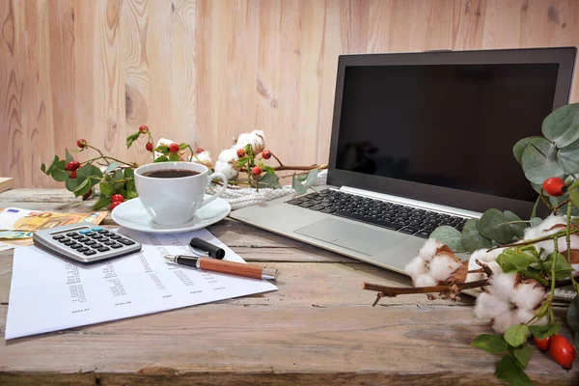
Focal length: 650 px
The calculator length, in millimeters? Number only. 115
Longest side of the white coffee cup — how long, in millimeters? Number only. 100
how long is the white saucer actually, not in the image
[millimeters] Number only. 140
